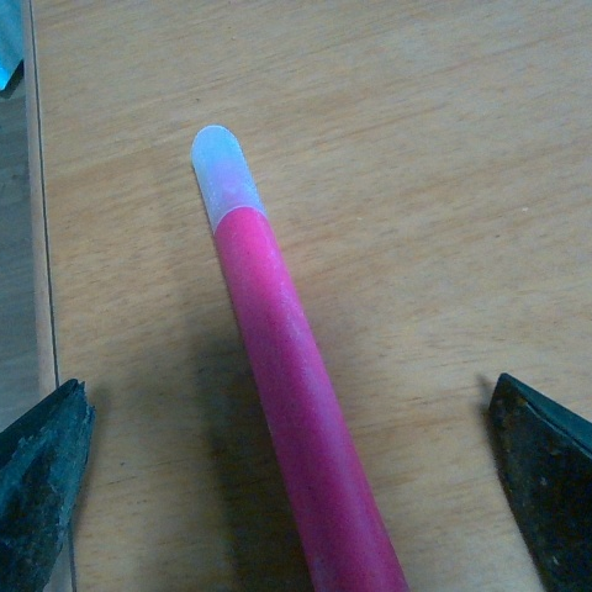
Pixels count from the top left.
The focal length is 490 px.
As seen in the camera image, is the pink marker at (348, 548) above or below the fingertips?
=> Below.
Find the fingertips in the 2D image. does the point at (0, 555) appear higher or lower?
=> Lower.
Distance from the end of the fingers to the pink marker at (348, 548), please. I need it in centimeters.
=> Roughly 3.1 cm.
